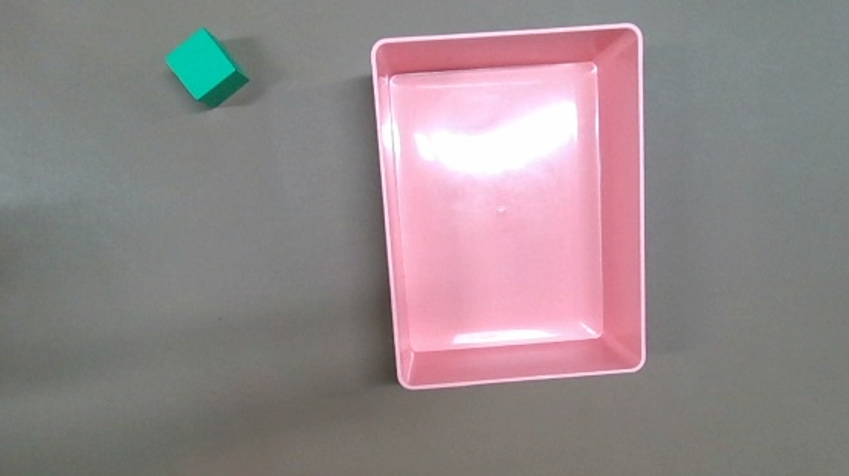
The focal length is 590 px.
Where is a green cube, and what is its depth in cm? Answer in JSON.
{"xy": [200, 61], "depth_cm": 55.8}
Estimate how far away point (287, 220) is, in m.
0.635
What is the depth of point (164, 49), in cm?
59.9
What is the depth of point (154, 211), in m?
0.630
